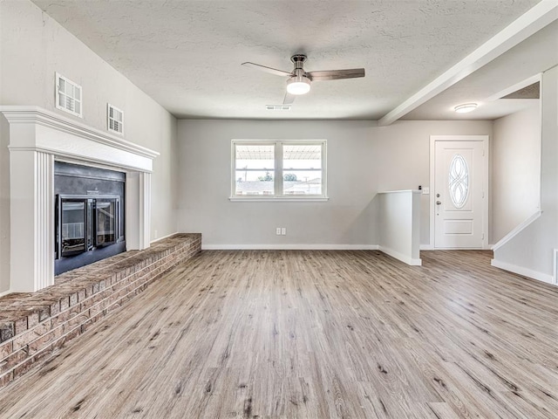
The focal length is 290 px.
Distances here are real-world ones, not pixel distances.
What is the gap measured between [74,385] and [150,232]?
2962 millimetres

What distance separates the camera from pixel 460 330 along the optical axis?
2162 mm

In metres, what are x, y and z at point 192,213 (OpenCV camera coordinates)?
(-1.68, 0.08, 5.64)

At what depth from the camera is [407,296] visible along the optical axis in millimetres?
2928

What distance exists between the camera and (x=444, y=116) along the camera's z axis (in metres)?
5.36

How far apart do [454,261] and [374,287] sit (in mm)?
2204

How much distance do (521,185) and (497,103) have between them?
1.54 m

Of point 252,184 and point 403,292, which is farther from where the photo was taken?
point 252,184

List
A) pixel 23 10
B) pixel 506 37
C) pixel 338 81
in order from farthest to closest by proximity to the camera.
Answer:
pixel 338 81, pixel 506 37, pixel 23 10

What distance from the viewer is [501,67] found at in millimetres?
3365

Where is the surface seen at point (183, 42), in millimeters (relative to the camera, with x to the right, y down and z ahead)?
(-910, -1591, 2771)

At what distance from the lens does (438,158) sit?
5.65 metres

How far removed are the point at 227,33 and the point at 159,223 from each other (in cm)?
317

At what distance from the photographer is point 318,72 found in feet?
9.43

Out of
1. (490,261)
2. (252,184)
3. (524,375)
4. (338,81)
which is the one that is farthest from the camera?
(252,184)

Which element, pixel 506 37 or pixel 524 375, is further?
pixel 506 37

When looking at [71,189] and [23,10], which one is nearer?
[23,10]

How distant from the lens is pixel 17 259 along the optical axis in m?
2.01

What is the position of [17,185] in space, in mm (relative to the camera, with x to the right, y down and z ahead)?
(-1797, -164, 1995)

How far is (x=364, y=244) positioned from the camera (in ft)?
18.6

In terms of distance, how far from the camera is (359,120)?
18.5 ft

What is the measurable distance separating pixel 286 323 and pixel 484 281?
8.76ft

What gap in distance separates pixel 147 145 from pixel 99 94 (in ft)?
4.01
